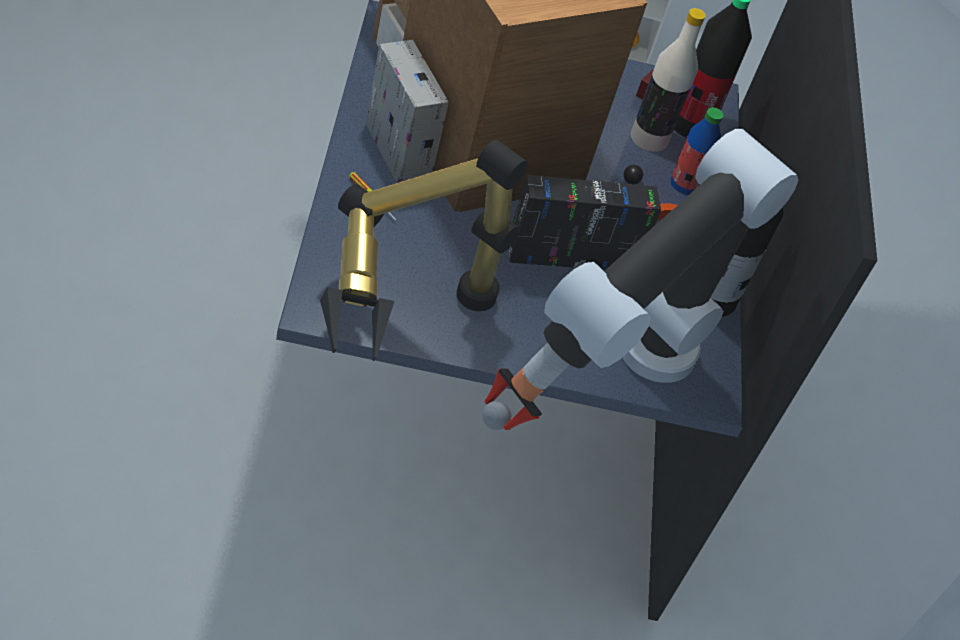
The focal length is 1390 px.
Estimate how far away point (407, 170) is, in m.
2.452
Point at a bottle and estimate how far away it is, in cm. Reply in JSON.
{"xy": [716, 63], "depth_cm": 257.0}
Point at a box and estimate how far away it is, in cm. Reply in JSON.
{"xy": [580, 221], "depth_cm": 234.0}
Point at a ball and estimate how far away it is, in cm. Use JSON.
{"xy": [633, 174], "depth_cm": 256.8}
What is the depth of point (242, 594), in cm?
261.9
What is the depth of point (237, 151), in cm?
335.5
